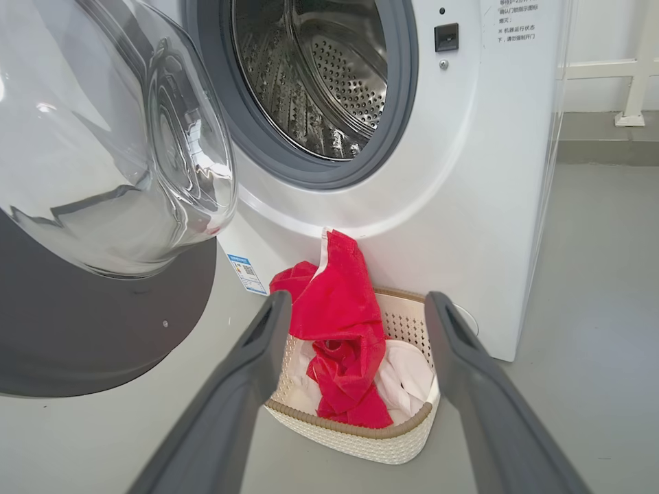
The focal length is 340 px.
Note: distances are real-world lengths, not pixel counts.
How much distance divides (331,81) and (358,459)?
793 mm

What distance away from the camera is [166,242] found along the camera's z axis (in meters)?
0.34

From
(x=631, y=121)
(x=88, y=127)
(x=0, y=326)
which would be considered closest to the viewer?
(x=0, y=326)

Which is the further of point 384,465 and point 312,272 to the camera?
point 312,272

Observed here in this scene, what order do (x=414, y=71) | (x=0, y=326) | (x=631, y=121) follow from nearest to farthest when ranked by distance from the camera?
1. (x=0, y=326)
2. (x=414, y=71)
3. (x=631, y=121)

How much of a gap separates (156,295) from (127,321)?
5.2 cm

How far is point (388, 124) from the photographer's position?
41.1cm

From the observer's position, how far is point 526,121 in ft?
1.04

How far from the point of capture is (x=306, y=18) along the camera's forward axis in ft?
2.54

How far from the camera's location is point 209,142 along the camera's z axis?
0.40 meters

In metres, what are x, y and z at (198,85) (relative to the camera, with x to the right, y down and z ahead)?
(-0.146, -0.180, 0.397)

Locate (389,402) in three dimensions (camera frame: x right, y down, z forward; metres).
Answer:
(0.090, 0.235, 0.491)

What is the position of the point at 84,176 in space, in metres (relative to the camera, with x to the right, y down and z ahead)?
(-0.186, -0.053, 0.268)

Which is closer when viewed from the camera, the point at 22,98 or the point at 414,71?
the point at 22,98

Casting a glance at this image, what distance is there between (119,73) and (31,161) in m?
0.11

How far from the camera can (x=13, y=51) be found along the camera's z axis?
0.23m

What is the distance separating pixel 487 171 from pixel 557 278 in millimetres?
452

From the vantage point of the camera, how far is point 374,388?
49.3 cm

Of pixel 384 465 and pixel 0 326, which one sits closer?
pixel 0 326

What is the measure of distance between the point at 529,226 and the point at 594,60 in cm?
104.6

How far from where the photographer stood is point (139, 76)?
32.1 cm

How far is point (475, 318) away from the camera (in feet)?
1.63

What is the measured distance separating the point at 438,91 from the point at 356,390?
1.281 feet
